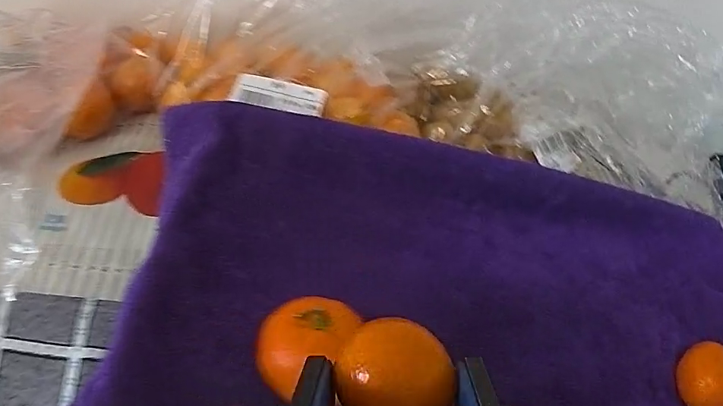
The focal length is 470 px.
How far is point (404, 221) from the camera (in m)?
0.243
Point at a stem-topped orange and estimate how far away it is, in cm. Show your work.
Location: (298, 334)
Edge pixels: (259, 373), (342, 303)
Span in pixels = sqrt((342 - 259)^2 + (373 - 303)^2) = 109 px
True span ≈ 3.9 cm
Distance = focal length * true span / span in pixels = 470 * 3.9 / 109 = 16.8 cm
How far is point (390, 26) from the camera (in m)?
0.283
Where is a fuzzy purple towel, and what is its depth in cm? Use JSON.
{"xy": [476, 239], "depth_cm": 24.9}
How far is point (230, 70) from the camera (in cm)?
25.6
